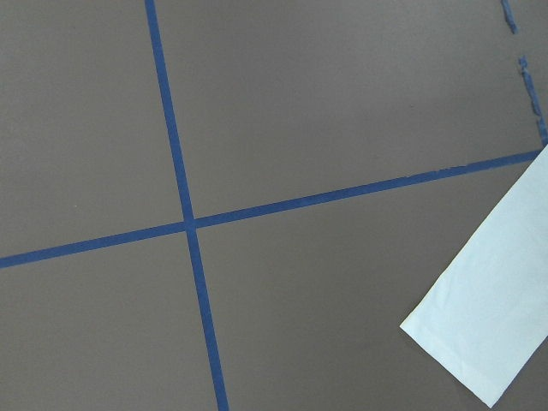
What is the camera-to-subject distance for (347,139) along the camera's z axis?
42.4 centimetres

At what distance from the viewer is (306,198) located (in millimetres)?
412

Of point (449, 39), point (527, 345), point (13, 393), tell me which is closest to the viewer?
point (13, 393)

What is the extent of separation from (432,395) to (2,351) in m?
0.415

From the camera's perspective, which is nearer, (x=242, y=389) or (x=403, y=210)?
(x=242, y=389)

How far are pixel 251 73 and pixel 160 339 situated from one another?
0.286 metres

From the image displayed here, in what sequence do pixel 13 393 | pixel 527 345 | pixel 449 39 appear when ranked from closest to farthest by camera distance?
1. pixel 13 393
2. pixel 527 345
3. pixel 449 39

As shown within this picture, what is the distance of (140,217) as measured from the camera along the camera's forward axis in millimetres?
396

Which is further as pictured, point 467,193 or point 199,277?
point 467,193

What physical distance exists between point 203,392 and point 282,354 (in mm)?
82

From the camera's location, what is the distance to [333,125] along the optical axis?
42.5cm

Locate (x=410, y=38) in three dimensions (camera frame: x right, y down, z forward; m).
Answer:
(0.153, -0.189, 0.446)

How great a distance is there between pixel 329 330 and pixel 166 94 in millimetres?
293

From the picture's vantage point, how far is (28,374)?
14.52 inches

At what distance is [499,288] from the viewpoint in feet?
1.352

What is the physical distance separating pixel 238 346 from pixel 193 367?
1.85 inches

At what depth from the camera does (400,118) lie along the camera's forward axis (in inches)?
16.99

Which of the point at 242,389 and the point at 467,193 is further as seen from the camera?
the point at 467,193

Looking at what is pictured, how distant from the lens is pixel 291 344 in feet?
1.280

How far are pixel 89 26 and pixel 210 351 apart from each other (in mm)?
358

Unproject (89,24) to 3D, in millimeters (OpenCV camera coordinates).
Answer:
(-196, -194, 420)

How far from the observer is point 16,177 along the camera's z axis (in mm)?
392

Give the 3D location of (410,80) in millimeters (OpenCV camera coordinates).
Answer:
(150, -141, 439)
